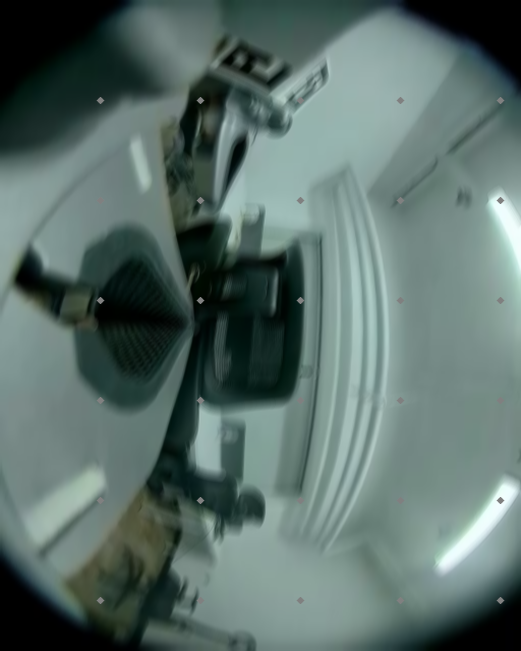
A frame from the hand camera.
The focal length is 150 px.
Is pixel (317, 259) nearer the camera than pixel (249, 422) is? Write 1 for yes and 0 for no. 0
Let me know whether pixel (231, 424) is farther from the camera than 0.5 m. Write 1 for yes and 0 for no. 1
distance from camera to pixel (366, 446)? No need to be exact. Pixel (366, 446) sits 0.9 m from the camera.
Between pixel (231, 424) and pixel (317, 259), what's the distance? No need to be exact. Taking depth into account, pixel (231, 424) and pixel (317, 259) are 2.1 m apart.
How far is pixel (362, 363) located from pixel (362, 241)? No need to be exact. The Euclidean distance from pixel (362, 363) to pixel (362, 241) measures 1.2 m.
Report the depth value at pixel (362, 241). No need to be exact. The range from the camera to pixel (362, 241) is 1.3 m.
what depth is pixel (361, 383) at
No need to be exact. Along the camera's viewing axis, pixel (361, 383) is 1.1 m out.
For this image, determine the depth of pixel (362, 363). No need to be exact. From the look of it, pixel (362, 363) is 1.2 m from the camera.
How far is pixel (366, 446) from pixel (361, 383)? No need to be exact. Going straight from pixel (366, 446) to pixel (361, 383) covers 0.5 m.
